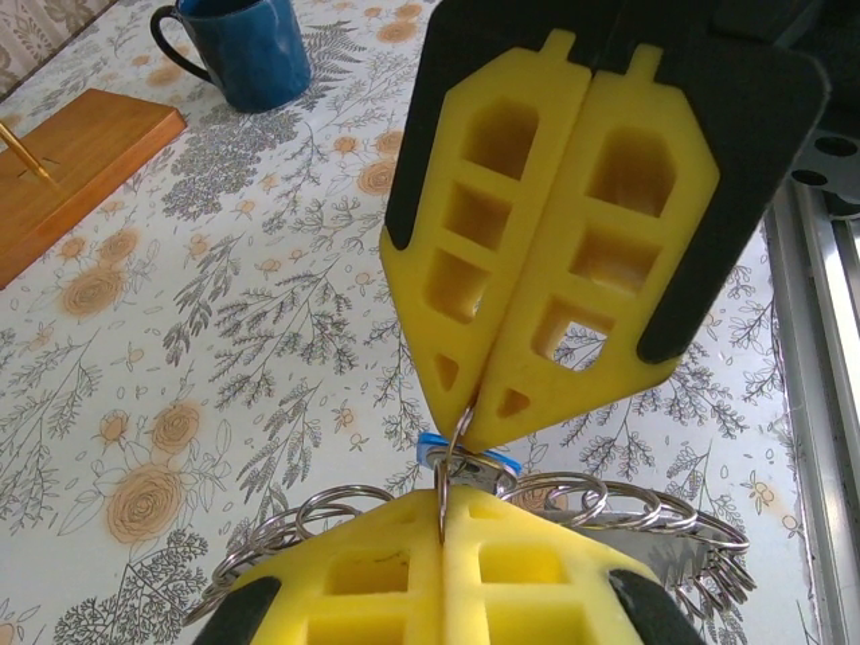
distance, fingertips to the blue mug (m): 0.430
